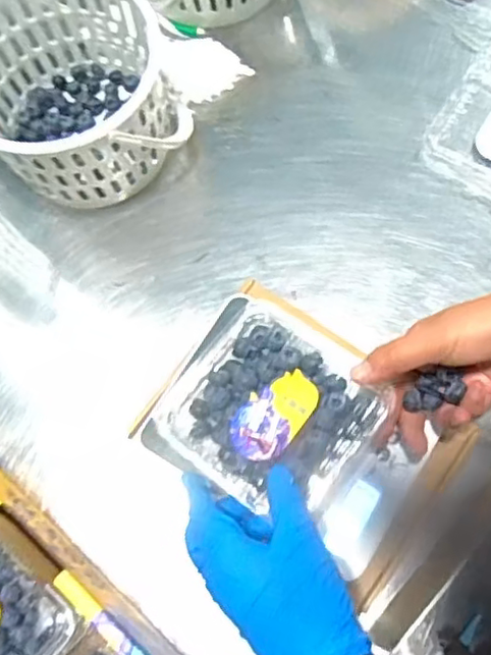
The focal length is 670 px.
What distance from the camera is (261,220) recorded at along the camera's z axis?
2.001ft

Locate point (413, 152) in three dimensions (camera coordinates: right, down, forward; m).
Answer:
(0.155, -0.162, 0.612)

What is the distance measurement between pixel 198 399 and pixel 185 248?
19.9 cm

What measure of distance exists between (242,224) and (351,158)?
4.64 inches

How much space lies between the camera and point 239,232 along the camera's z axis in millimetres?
609

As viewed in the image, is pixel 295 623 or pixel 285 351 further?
pixel 285 351

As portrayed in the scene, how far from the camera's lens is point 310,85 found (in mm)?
651

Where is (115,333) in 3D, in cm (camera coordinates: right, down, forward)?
(-11.5, 0.6, 61.0)

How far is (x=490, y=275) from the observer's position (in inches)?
22.28

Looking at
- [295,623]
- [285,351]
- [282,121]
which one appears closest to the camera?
[295,623]

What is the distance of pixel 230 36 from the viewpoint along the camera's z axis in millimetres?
681

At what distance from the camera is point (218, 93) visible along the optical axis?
663 millimetres

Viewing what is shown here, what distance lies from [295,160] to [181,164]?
4.33 inches

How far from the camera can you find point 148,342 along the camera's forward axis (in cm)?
60.6

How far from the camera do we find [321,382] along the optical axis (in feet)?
1.430

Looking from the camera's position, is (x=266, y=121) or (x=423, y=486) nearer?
(x=423, y=486)

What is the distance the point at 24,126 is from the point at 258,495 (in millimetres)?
429

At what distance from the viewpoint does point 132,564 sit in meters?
0.562

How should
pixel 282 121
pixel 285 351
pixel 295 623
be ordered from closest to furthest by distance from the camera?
pixel 295 623, pixel 285 351, pixel 282 121

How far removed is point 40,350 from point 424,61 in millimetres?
452

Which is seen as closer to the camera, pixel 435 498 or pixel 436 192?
pixel 435 498

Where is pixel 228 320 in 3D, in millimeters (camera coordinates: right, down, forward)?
(-12, -5, 493)

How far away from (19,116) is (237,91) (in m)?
0.206
